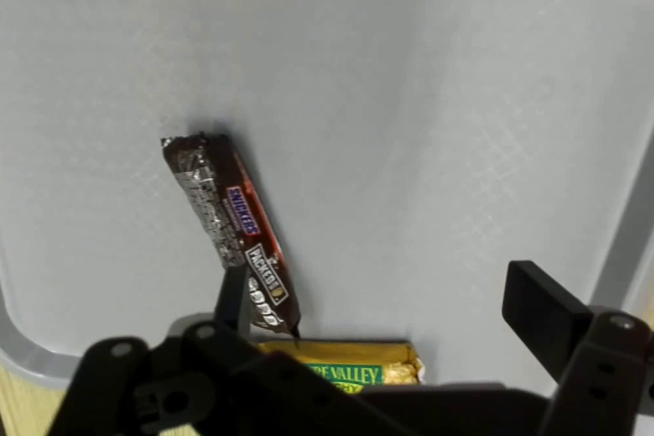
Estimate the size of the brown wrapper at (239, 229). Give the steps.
Physical span ≈ 13.2 cm
Opposite edges: (190, 136), (297, 337)
Span in the image = √((297 − 190)² + (337 − 136)²) = 228 px
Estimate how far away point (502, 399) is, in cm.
9.1
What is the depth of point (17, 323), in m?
0.345
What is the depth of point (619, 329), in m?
0.108
